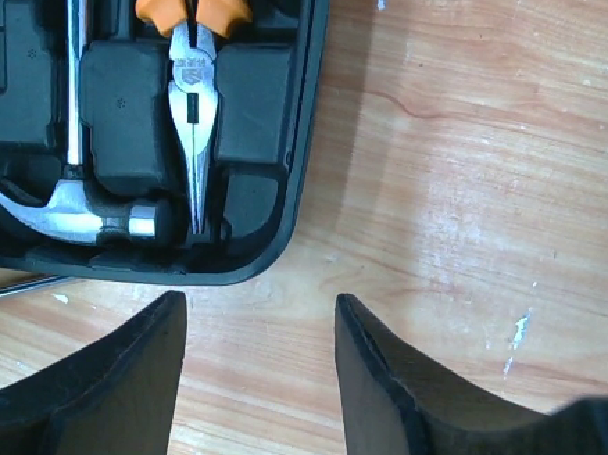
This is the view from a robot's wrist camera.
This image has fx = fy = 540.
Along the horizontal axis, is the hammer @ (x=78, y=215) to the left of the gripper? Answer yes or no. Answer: Yes
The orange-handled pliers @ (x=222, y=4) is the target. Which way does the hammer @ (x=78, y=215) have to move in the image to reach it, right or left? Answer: right
